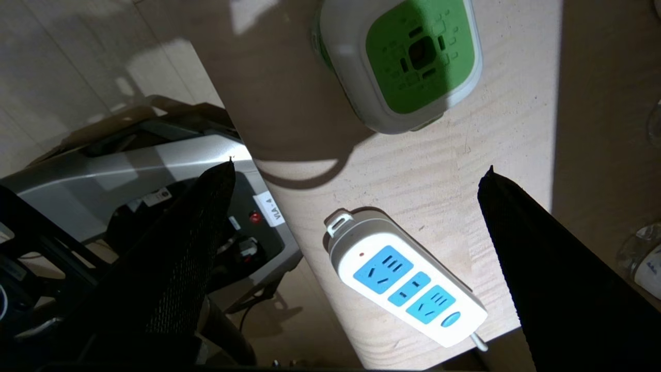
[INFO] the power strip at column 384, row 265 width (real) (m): 0.054
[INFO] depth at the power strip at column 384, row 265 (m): 0.231
